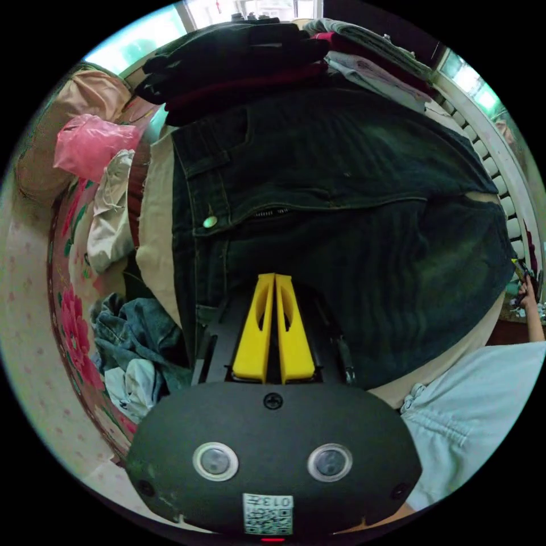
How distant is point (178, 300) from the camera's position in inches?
8.67

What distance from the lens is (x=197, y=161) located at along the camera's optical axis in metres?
0.209

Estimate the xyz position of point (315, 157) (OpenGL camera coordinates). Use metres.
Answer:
(0.064, 0.188, -0.203)

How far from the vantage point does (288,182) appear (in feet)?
0.662

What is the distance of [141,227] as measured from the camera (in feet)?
0.780

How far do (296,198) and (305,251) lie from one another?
70 mm

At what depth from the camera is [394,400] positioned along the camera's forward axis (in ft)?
0.663

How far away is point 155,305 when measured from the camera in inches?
10.18

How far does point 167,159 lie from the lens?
0.243 meters

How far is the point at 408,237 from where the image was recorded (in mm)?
176

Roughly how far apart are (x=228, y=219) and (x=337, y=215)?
0.144 m

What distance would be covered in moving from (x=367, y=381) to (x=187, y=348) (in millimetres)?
286

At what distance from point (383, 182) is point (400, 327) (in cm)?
22.4

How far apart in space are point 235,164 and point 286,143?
0.091 meters

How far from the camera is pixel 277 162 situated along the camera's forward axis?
206 millimetres

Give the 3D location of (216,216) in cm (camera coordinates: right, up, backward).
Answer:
(-8.1, 8.5, -20.3)

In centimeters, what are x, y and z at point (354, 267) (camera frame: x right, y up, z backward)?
(10.3, 1.4, -19.2)

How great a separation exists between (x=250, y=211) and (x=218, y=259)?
2.95 inches
